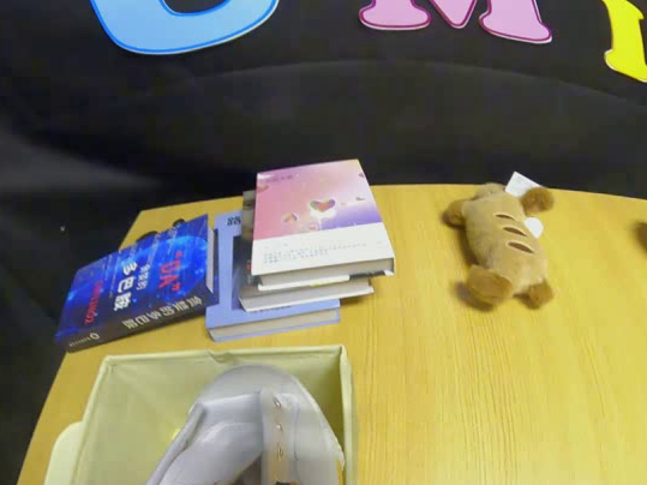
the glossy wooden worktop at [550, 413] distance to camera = 34 cm
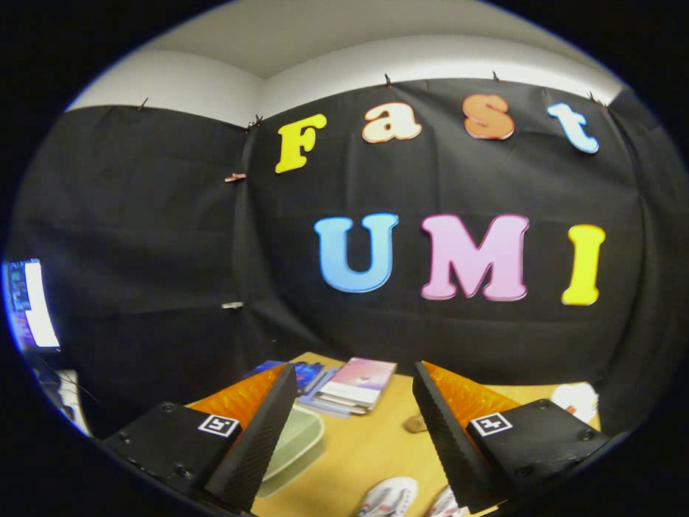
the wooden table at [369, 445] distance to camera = 41 cm
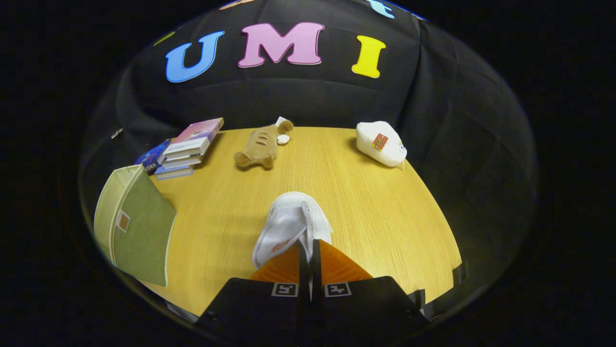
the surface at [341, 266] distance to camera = 9 cm
